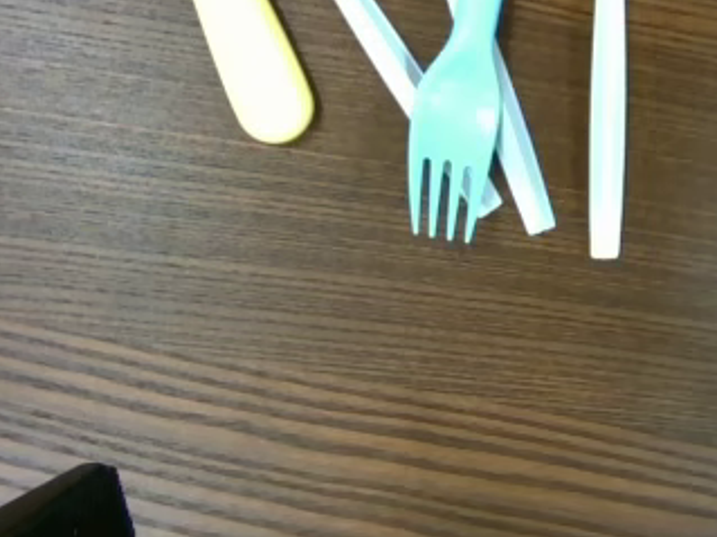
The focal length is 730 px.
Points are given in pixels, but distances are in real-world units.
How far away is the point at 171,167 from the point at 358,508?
11.4 cm

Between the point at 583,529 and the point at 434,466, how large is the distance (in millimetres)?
50

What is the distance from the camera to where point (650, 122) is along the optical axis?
0.211m

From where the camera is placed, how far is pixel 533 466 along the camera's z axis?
21.8 cm

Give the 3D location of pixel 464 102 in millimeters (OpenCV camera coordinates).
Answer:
(30, -47, 205)

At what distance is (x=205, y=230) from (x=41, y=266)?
0.047 m

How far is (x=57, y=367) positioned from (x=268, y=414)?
0.061 metres

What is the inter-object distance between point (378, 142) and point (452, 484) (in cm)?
10.4

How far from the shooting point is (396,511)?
0.222 m

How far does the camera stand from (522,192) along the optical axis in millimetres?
213

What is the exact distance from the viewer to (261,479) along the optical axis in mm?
224

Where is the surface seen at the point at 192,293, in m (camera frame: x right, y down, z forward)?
(-0.047, 0.007, 0.222)

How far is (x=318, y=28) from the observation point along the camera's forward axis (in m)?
0.215

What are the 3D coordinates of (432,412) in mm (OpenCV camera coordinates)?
(23, 43, 219)

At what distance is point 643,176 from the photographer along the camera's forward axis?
0.212 metres

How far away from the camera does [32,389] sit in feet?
0.742

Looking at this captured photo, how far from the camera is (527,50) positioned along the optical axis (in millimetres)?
212

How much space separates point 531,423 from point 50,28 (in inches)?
7.11
